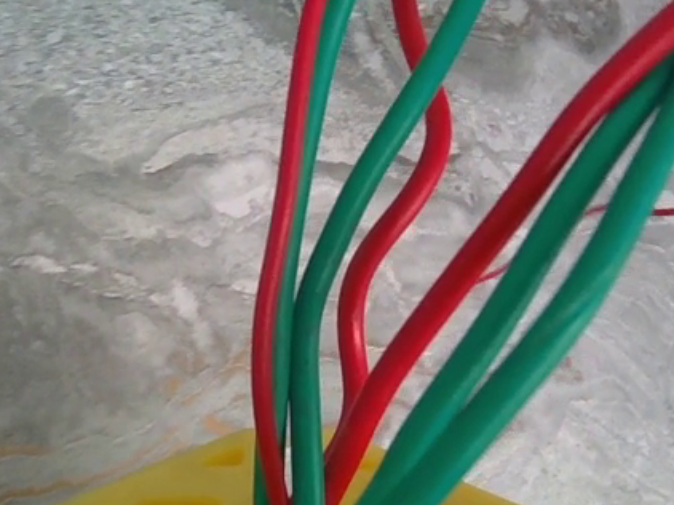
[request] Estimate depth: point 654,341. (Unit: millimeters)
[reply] Its depth is about 259mm.
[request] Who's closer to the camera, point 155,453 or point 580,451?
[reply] Point 155,453 is nearer.
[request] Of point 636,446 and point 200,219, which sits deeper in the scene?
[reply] The more distant is point 636,446.
